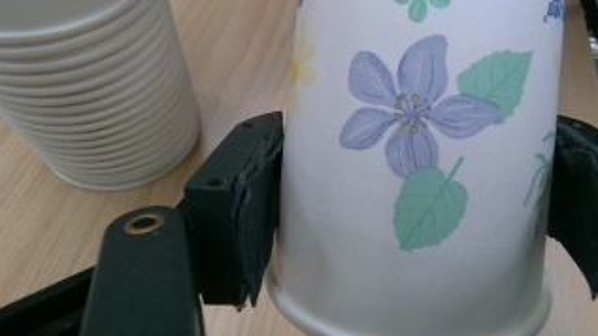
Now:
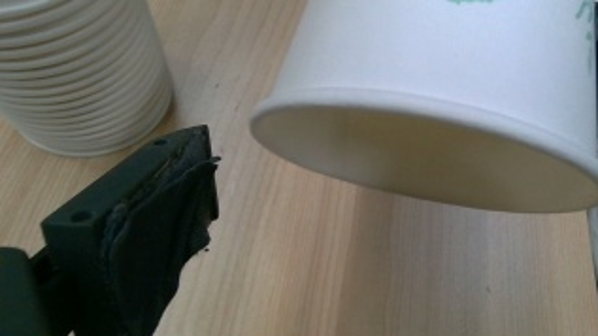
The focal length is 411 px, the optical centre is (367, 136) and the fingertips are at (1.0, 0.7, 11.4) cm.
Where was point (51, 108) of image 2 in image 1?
[77, 138]
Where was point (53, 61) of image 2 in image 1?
[82, 88]
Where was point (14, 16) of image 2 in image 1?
[44, 39]
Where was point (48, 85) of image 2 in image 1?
[74, 113]
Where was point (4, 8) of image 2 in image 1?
[36, 31]
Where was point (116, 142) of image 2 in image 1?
[141, 176]
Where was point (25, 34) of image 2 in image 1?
[55, 59]
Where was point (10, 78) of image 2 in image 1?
[38, 104]
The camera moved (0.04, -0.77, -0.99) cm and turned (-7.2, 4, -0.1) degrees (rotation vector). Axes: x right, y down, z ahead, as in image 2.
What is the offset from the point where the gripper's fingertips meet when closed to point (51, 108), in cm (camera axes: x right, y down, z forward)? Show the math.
Same point in image 1: (77, 138)
Lens distortion: small
Without the rotation = (77, 138) rotated by (7.2, -4, 0.1) degrees = (29, 84)
Disparity in y = 84 − 108 = -24 px
Pixels from centre = 84 − 136 = -52 px
Depth = (focal length × move down − pixels from centre × move ahead) / disparity = (411 × (-0.77) − (-52) × (-0.99)) / (-24) = (-316.47 − 51.48) / (-24) = -367.95 / (-24) = 15.3 cm
Right of the camera = (x − centre x) × depth / focal length = (51 − 367) × 15.3 / 411 = -11.8 cm
Down from the camera = (y − centre y) × depth / focal length = (108 − 136) × 15.3 / 411 = -1.0 cm
From the fingertips = (right, down, depth) − fingertips = (-11.8, -1.0, 15.3) − (1.0, 0.7, 11.4) = (-12.8, -1.7, 3.9) cm
Between the fingers? no
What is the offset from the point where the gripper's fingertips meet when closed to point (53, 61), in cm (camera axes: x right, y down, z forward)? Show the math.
Same point in image 1: (82, 88)
Lens distortion: small
Without the rotation = (82, 88) rotated by (7.2, -4, 0.1) degrees = (30, 30)
Disparity in y = 30 − 61 = -31 px
Pixels from centre = 30 − 136 = -106 px
Depth = (focal length × move down − pixels from centre × move ahead) / disparity = (411 × (-0.77) − (-106) × (-0.99)) / (-31) = (-316.47 − 104.94) / (-31) = -421.41 / (-31) = 13.6 cm
Right of the camera = (x − centre x) × depth / focal length = (53 − 367) × 13.6 / 411 = -10.4 cm
Down from the camera = (y − centre y) × depth / focal length = (61 − 136) × 13.6 / 411 = -2.5 cm
From the fingertips = (right, down, depth) − fingertips = (-10.4, -2.5, 13.6) − (1.0, 0.7, 11.4) = (-11.4, -3.2, 2.2) cm
Between the fingers? no
